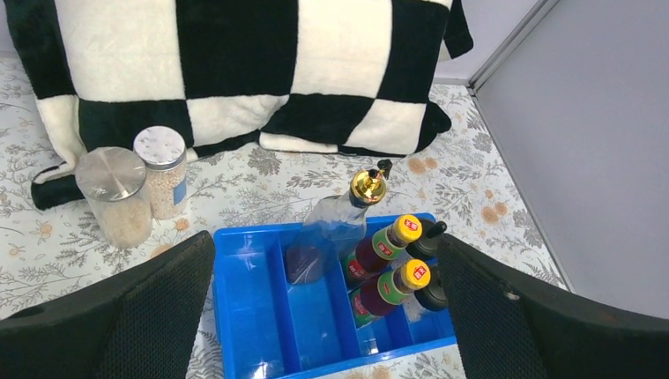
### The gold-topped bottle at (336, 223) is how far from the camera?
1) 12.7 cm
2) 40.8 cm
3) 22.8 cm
2

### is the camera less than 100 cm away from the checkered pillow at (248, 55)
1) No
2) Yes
2

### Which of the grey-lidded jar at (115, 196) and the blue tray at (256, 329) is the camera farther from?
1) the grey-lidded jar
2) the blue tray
2

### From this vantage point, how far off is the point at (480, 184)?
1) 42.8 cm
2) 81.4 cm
2

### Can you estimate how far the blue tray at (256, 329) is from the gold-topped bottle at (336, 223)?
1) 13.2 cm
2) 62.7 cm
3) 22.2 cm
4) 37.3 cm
3

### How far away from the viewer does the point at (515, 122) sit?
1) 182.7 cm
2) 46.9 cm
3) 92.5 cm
3

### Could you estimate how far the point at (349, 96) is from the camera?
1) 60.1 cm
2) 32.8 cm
1

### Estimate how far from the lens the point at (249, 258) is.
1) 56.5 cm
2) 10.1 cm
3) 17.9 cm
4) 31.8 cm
1

